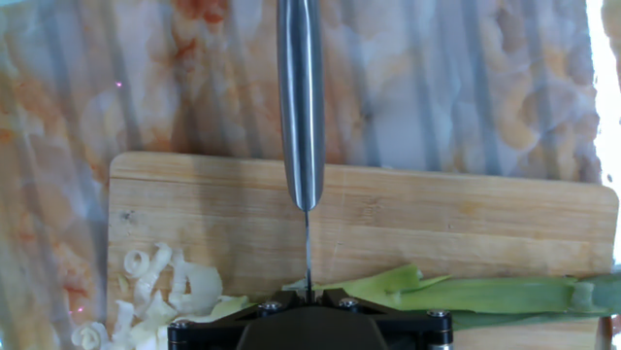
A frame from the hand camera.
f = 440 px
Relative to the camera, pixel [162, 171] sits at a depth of 29 centimeters.
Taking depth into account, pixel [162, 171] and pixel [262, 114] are 8 centimeters apart.
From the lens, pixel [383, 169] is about 29 centimeters away.
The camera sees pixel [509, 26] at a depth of 29 centimeters.
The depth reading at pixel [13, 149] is 30 centimeters.
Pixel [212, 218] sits 29 centimeters from the camera.
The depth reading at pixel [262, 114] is 30 centimeters.
